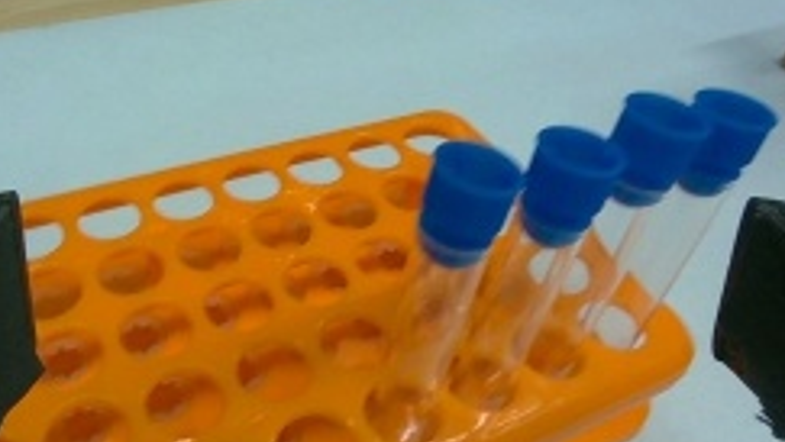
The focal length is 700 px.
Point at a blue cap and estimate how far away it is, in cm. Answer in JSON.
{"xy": [576, 169], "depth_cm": 12.5}
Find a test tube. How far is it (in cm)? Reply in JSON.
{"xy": [476, 175], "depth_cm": 12.1}
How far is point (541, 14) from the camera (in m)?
0.443
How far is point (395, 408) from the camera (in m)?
0.165
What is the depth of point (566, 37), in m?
0.423
